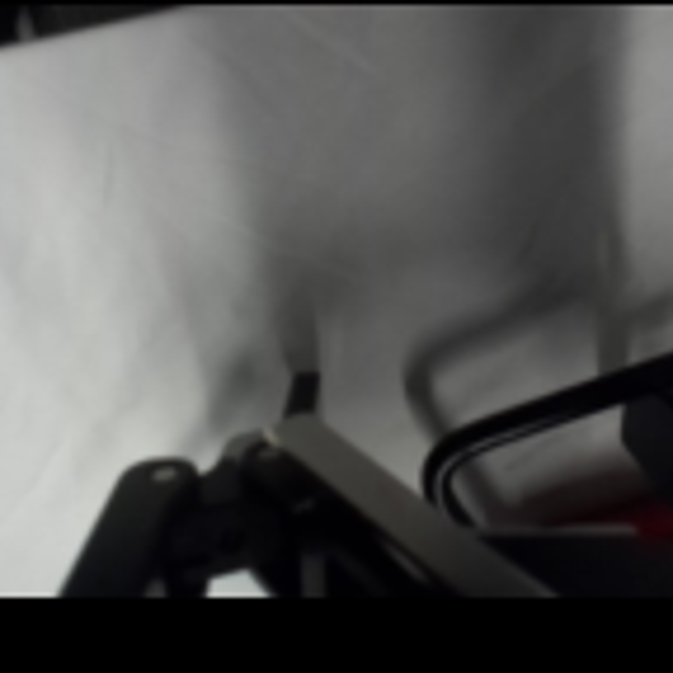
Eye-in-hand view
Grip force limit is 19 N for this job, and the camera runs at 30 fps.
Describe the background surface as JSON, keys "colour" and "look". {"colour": "whitish grey", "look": "smooth, with faint scratch-like lines and soft shadows"}
How far off is point 548,204 from the table located at 44,247? Round it. Approximately 0.14 m.
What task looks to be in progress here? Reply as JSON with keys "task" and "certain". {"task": "unclear; gripper is close to a dark looped frame, possibly approaching or handling it", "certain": false}
How far does point 670,87 sit from point 247,345? Round it. It comes to 0.13 m.
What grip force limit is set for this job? The grip force limit is 19 N.
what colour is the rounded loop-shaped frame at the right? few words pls Black
Please tell me the depth of the table located at 44,247 as seen from the camera. Round it. Its depth is about 0.16 m.
Work out which of point 289,444 and point 185,200 is closer to the camera. I'd say point 289,444.
